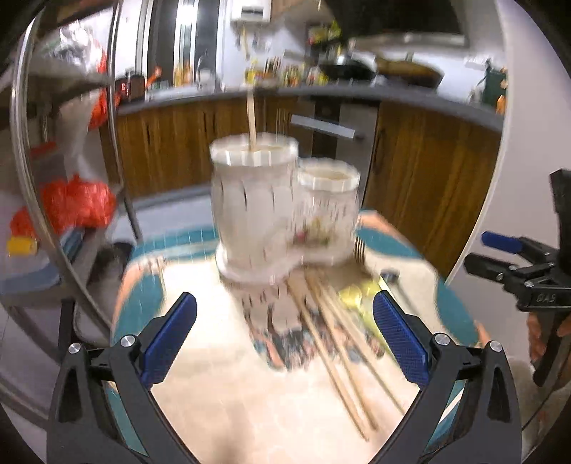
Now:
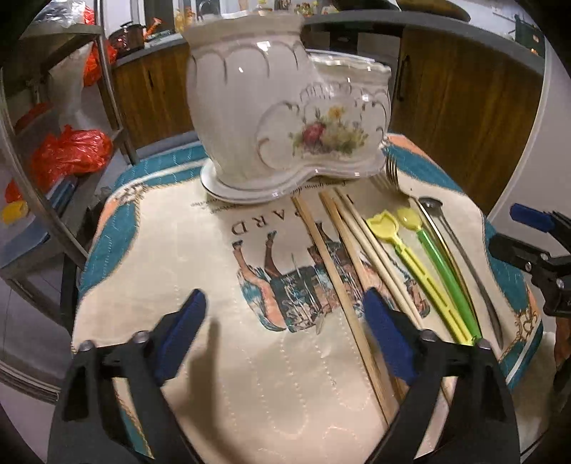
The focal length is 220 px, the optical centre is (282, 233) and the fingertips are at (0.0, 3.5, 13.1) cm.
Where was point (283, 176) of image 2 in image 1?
[279, 264]
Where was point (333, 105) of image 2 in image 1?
[315, 216]
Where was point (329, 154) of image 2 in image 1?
[312, 248]
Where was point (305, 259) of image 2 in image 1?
[294, 322]
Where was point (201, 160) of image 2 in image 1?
[212, 243]
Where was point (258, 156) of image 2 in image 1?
[263, 253]
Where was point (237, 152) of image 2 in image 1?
[248, 251]
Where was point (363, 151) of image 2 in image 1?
[336, 243]
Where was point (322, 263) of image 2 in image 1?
[306, 326]
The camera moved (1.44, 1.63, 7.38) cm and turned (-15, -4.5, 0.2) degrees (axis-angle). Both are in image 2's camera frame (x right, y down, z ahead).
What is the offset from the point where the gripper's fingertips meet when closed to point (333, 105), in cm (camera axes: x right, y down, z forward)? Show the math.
Same point in image 1: (315, 216)
Lens distortion: too large to triangulate
Depth by eye ≈ 13.6 cm
Right of the camera ≈ 3.7 cm
Down from the camera ≈ -9.2 cm
Offset = (right, down, depth) − fingertips = (3.7, -9.2, 13.6) − (0.0, 3.5, 13.1) = (3.7, -12.7, 0.5) cm
Would the fingertips close on that exact spot? no
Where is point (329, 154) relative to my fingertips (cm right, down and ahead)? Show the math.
Same point in image 1: (312, 248)
Lens distortion: too large to triangulate
Depth by eye ≈ 17.3 cm
Right of the camera ≈ 3.9 cm
Down from the camera ≈ -6.7 cm
Offset = (right, down, depth) − fingertips = (3.9, -6.7, 17.3) − (0.0, 3.5, 13.1) = (3.9, -10.2, 4.2) cm
Would the fingertips close on that exact spot? no
